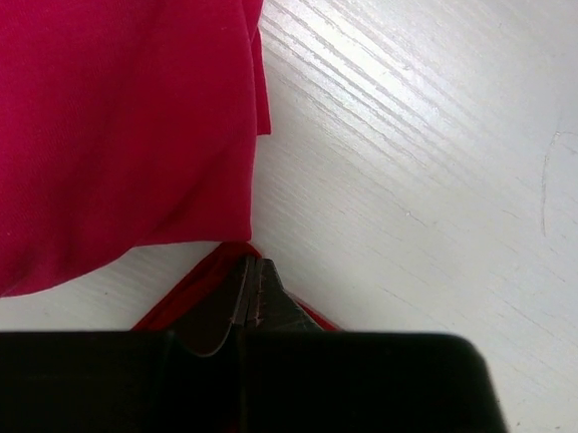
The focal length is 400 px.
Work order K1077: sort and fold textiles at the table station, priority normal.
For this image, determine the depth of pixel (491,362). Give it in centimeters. 17.7 centimetres
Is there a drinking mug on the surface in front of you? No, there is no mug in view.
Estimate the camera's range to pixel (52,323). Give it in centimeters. 15.6 centimetres
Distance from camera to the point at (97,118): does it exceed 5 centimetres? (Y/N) Y
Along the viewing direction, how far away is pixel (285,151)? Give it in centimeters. 14.1 centimetres
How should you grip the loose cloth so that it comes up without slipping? Pinch a folded edge firmly
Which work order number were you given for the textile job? The work order number is K1077.
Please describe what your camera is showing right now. A bright pinkish-red piece of fabric lies over the upper left of a pale, lightly scratched surface, with more red material lower down. The dark gripper reaches in from the bottom edge, with its tip at the lower material. The right side of the surface is mostly bare.
